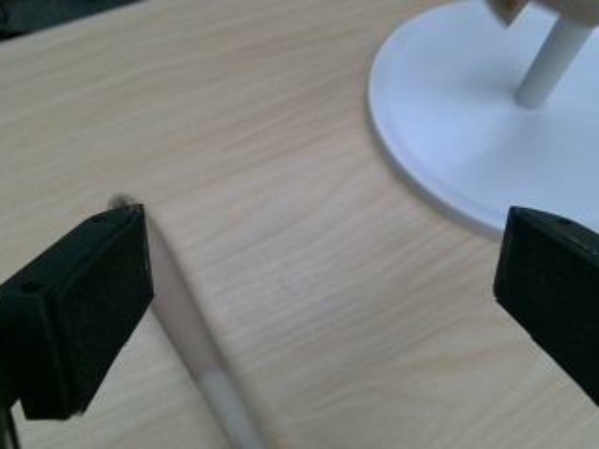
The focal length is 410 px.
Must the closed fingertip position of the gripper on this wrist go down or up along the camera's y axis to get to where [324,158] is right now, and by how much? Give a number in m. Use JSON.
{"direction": "up", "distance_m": 0.044}

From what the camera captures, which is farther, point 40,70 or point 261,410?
point 40,70

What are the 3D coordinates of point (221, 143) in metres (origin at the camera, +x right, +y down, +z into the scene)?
(-0.051, -0.053, 0.265)

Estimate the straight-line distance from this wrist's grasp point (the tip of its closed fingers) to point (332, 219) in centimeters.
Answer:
12.7

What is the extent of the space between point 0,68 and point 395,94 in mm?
288

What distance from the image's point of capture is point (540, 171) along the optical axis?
24.2cm

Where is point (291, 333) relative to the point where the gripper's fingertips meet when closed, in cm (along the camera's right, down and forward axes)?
(-1.3, 5.4, 9.6)

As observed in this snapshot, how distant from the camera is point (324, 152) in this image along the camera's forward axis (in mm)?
261

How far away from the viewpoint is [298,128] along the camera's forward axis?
0.886ft

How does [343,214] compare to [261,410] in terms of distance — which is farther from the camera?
[343,214]

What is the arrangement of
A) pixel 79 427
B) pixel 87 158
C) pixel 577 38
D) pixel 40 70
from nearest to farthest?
1. pixel 79 427
2. pixel 577 38
3. pixel 87 158
4. pixel 40 70

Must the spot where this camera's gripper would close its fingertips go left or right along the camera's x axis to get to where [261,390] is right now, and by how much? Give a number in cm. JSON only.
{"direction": "left", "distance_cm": 2.7}

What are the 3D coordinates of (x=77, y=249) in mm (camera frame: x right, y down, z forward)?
(-42, 5, 75)

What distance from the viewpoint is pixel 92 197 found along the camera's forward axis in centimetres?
24.7

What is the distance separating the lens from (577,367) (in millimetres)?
77

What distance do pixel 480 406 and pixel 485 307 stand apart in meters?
0.049

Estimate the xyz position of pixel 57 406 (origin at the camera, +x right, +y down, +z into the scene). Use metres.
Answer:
(-0.040, 0.030, 0.066)

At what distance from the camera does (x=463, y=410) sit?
0.190 metres

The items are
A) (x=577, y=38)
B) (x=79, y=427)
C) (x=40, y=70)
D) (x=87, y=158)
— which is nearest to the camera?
(x=79, y=427)

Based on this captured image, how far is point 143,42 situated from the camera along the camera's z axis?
0.310 meters

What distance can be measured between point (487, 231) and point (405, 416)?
10.9cm

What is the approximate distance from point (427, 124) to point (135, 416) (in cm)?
23.2

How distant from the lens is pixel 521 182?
23.9 cm

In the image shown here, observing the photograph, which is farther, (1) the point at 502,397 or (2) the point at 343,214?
(2) the point at 343,214

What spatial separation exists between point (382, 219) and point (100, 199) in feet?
0.561

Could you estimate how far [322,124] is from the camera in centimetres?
27.2

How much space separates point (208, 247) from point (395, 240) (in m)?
0.106
